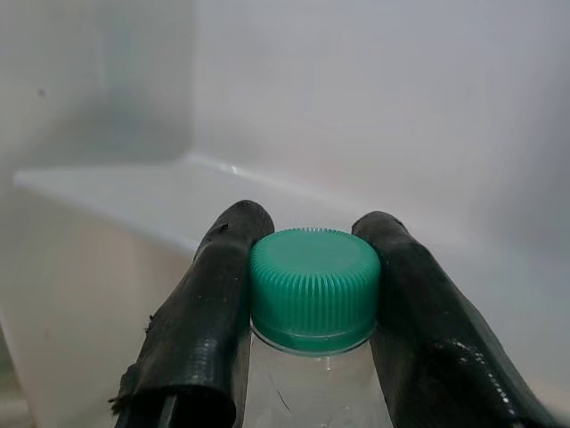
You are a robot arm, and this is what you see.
the green cap at (x=313, y=286) depth (from camera) (centimeters) ... 6.8
distance camera to point (x=240, y=217) (centimeters) ... 9.0
direct distance point (x=198, y=59)–the green cap at (x=313, y=286) (centimeters) ... 15.5
3D distance between point (x=447, y=309) and point (x=378, y=265) (centimeters) ... 1.7
point (x=484, y=324) depth estimate (centimeters) ... 6.1
point (x=256, y=153) depth value (centimeters) ... 19.4
